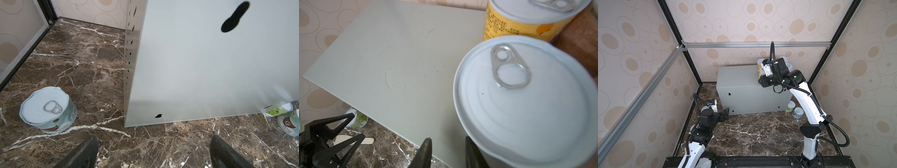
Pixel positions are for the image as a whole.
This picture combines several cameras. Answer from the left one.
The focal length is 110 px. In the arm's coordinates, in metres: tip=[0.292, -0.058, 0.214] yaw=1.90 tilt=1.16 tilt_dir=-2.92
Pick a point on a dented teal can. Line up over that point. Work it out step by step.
Dented teal can: pixel (47, 110)
Where the gripper would land: (129, 163)
Offset right in the picture ≈ -0.169 m
Offset up in the picture ≈ 0.071 m
Picture right, in the arm's axes = (cos(yaw), sin(yaw)) = (cos(1.90), sin(1.90)) = (-0.323, 0.946)
Picture up, in the arm's axes = (-sin(yaw), cos(yaw)) = (-0.946, -0.323)
Move = offset right × picture right + offset up × picture up = -0.169 × (-0.323, 0.946) + 0.071 × (-0.946, -0.323) = (-0.013, -0.183) m
Target = tip + move = (0.292, -0.058) + (-0.013, -0.183) = (0.279, -0.241) m
Length of the move = √((-0.013)² + (-0.183)²) = 0.183 m
Already lined up (within 0.02 m)? 0.183 ≥ 0.02, so no
